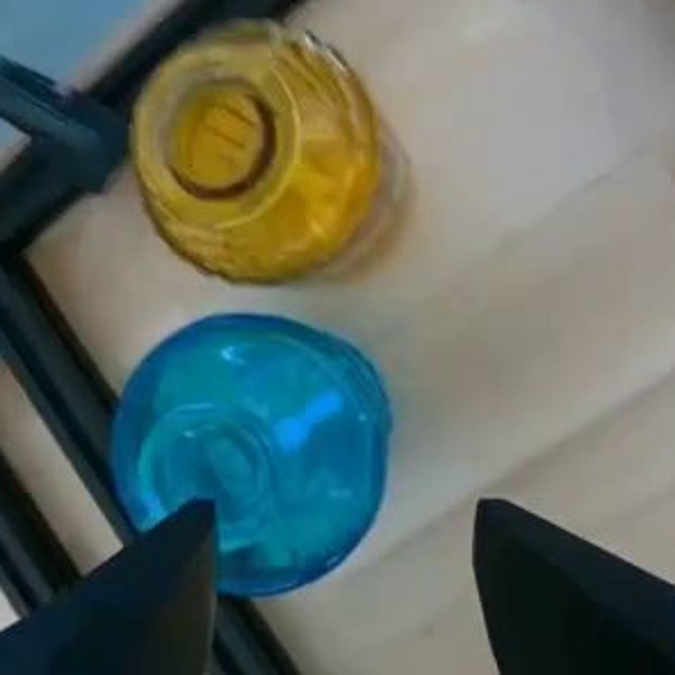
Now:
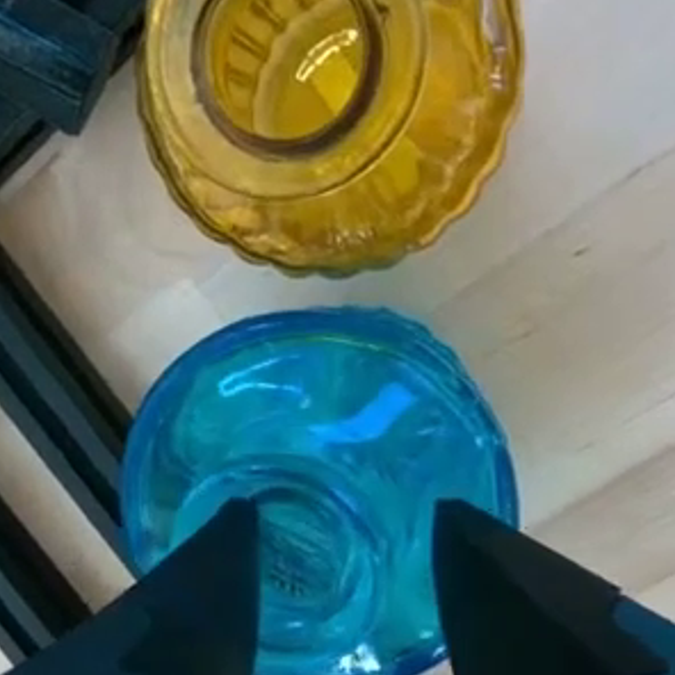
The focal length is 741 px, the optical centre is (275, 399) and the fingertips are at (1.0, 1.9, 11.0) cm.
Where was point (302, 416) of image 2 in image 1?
[242, 385]
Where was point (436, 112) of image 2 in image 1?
[317, 173]
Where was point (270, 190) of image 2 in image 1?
[213, 219]
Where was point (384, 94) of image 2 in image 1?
[279, 159]
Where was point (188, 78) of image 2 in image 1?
[160, 150]
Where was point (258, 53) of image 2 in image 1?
[205, 138]
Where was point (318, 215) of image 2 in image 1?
[245, 239]
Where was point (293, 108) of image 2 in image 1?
[225, 169]
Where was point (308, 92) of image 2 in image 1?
[235, 159]
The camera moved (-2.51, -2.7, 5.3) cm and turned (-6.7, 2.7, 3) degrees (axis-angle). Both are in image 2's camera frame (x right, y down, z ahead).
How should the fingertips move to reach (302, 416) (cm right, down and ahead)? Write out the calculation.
Match in image 1: (242, 385)
Lens distortion: small
Without the rotation = (242, 385) rotated by (6.7, -2.7, -3) degrees = (203, 300)
Parallax in y = 300 - 416 = -116 px
Pixels from centre = 300 - 399 = -99 px
Depth = (focal length * move down - pixels from centre * move ahead) / parallax = (741 * (-2.7) - (-99) * 5.3) / (-116) = (-2000.7 - (-524.7)) / (-116) = -1476 / (-116) = 12.7 cm
Right of the camera = (x - centre x) * depth / focal length = (302 - 275) * 12.7 / 741 = 0.5 cm
Down from the camera = (y - centre y) * depth / focal length = (416 - 399) * 12.7 / 741 = 0.3 cm
From the fingertips = (right, down, depth) - fingertips = (0.5, 0.3, 12.7) - (1.0, 1.9, 11.0) = (-0.5, -1.6, 1.7) cm
Between the fingers? no
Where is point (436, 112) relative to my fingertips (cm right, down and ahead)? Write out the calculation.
Match in image 1: (317, 173)
Lens distortion: small
Without the rotation = (317, 173) rotated by (6.7, -2.7, -3) degrees = (268, 74)
Parallax in x = 268 - 436 = -168 px
Pixels from centre = 268 - 275 = -7 px
Depth = (focal length * move right - pixels from centre * move ahead) / parallax = (741 * (-2.51) - (-7) * 5.3) / (-168) = (-1859.91 - (-37.1)) / (-168) = -1822.81 / (-168) = 10.9 cm
Right of the camera = (x - centre x) * depth / focal length = (436 - 275) * 10.9 / 741 = 2.4 cm
Down from the camera = (y - centre y) * depth / focal length = (112 - 399) * 10.9 / 741 = -4.2 cm
From the fingertips = (right, down, depth) - fingertips = (2.4, -4.2, 10.9) - (1.0, 1.9, 11.0) = (1.4, -6.1, -0.1) cm
Between the fingers? no
